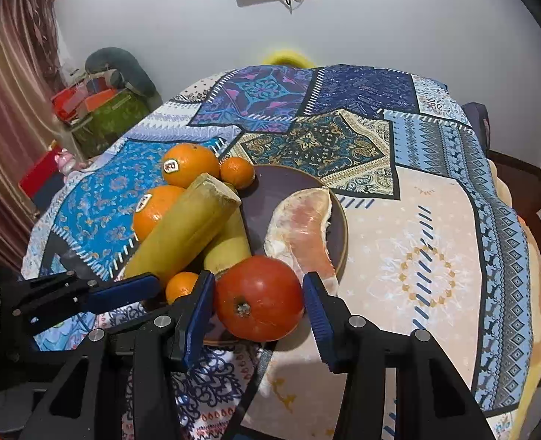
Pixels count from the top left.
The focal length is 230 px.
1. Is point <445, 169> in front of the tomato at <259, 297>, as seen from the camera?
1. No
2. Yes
1. No
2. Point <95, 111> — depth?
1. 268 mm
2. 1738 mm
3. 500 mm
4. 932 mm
4. 932 mm
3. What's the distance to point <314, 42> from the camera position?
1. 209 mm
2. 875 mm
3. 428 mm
2. 875 mm
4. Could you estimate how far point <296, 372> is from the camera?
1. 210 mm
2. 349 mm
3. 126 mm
3. 126 mm
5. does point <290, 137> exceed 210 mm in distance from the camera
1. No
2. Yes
2. Yes
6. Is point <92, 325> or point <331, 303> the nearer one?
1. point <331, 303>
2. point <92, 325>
1. point <331, 303>
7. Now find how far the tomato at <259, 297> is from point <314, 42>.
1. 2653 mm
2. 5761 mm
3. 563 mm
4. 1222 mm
4. 1222 mm
